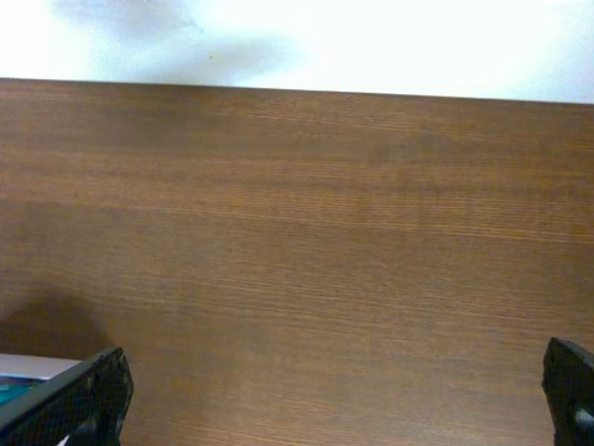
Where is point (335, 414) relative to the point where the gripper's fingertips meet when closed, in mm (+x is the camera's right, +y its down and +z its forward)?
(30, 140, 269)

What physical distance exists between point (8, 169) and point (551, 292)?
0.594 metres

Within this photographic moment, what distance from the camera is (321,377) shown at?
1.226 ft

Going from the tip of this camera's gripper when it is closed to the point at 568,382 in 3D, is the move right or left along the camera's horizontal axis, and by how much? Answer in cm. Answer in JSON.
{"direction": "right", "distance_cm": 5.1}

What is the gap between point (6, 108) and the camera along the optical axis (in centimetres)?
49.8

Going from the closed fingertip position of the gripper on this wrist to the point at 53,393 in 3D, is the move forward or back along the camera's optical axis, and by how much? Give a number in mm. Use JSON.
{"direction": "back", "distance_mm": 21}

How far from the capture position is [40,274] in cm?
44.0

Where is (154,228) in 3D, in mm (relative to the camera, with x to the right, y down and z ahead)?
(-150, 6, 434)

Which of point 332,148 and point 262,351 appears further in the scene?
point 332,148

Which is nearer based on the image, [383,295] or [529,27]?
[529,27]

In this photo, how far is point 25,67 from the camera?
1.578 feet

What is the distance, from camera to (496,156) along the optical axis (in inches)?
15.63

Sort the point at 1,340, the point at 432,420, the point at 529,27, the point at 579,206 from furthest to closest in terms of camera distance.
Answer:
1. the point at 1,340
2. the point at 579,206
3. the point at 432,420
4. the point at 529,27

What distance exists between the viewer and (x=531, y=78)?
37.1 centimetres

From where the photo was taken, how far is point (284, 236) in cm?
41.1

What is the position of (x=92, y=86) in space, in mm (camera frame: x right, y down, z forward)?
(-242, -162, 488)

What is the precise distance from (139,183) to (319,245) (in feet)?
0.690

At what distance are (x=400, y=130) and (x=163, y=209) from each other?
26.5 cm

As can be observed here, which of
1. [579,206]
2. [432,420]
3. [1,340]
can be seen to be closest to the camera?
[432,420]

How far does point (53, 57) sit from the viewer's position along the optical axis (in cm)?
45.2

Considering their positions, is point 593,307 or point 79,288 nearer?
point 593,307

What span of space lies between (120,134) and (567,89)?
477 mm

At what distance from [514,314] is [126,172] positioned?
424mm

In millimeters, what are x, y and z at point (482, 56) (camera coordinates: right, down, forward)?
(168, -151, 351)

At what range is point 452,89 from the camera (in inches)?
16.10

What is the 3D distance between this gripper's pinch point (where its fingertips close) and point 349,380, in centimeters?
29.9
